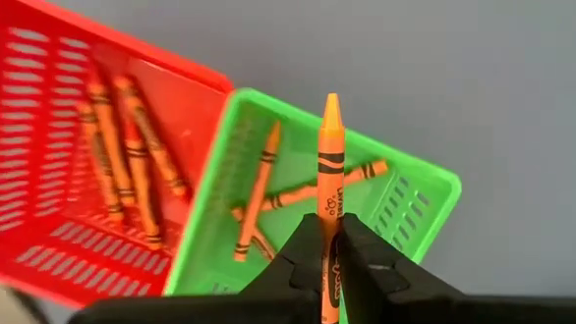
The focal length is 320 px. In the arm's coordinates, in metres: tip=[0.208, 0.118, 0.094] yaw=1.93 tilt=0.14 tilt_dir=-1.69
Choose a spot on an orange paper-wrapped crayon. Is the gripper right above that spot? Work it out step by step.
Orange paper-wrapped crayon: at (98, 91)
Spot straight below the gripper: (339, 160)
Gap right in the picture ≈ -0.144 m
Gap up in the picture ≈ 0.042 m
Picture right, in the arm's axes = (cos(yaw), sin(yaw)) = (cos(1.93), sin(1.93)) = (-0.352, 0.936)
Picture up, in the arm's axes = (-sin(yaw), cos(yaw)) = (-0.936, -0.352)
Move = gap right × picture right + gap up × picture up = -0.144 × (-0.352, 0.936) + 0.042 × (-0.936, -0.352) = (0.011, -0.150) m
New position = tip + move = (0.208, 0.118) + (0.011, -0.150) = (0.219, -0.032) m
Distance to move = √(0.011² + (-0.150)²) = 0.150 m
Lined up (within 0.02 m)? 0.150 ≥ 0.02, so no
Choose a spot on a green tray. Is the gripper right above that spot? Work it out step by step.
Green tray: at (401, 201)
Spot straight below the gripper: (339, 160)
Gap right in the picture ≈ 0.037 m
Gap up in the picture ≈ -0.019 m
Picture right, in the arm's axes = (cos(yaw), sin(yaw)) = (cos(1.93), sin(1.93)) = (-0.352, 0.936)
Picture up, in the arm's axes = (-sin(yaw), cos(yaw)) = (-0.936, -0.352)
Move = gap right × picture right + gap up × picture up = 0.037 × (-0.352, 0.936) + (-0.019) × (-0.936, -0.352) = (0.005, 0.041) m
New position = tip + move = (0.208, 0.118) + (0.005, 0.041) = (0.213, 0.159) m
Distance to move = √(0.005² + 0.041²) = 0.041 m
Lined up (within 0.02 m)? 0.041 ≥ 0.02, so no
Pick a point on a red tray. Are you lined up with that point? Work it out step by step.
Red tray: at (79, 261)
Spot straight below the gripper: (339, 160)
Gap right in the picture ≈ -0.160 m
Gap up in the picture ≈ -0.060 m
Picture right, in the arm's axes = (cos(yaw), sin(yaw)) = (cos(1.93), sin(1.93)) = (-0.352, 0.936)
Picture up, in the arm's axes = (-sin(yaw), cos(yaw)) = (-0.936, -0.352)
Move = gap right × picture right + gap up × picture up = -0.160 × (-0.352, 0.936) + (-0.060) × (-0.936, -0.352) = (0.112, -0.129) m
New position = tip + move = (0.208, 0.118) + (0.112, -0.129) = (0.320, -0.011) m
Distance to move = √(0.112² + (-0.129)²) = 0.171 m
Lined up (within 0.02 m)? 0.171 ≥ 0.02, so no
